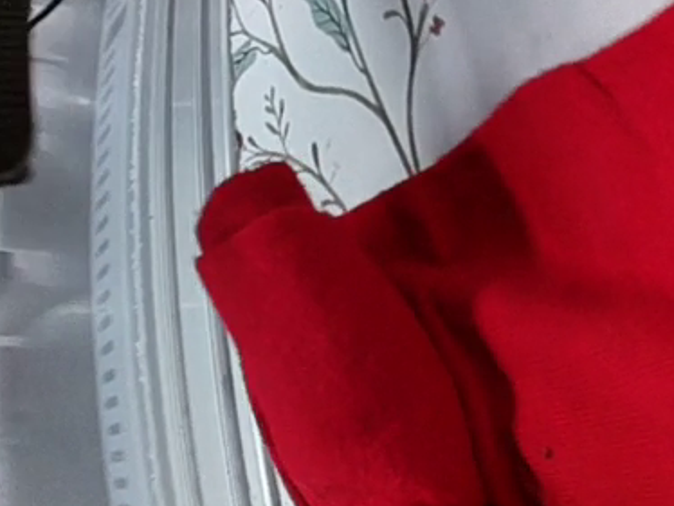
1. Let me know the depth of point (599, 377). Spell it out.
seven centimetres
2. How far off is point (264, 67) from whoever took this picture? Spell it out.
seventeen centimetres
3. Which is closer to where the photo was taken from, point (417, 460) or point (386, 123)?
point (417, 460)
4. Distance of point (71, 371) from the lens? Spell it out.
twenty-nine centimetres
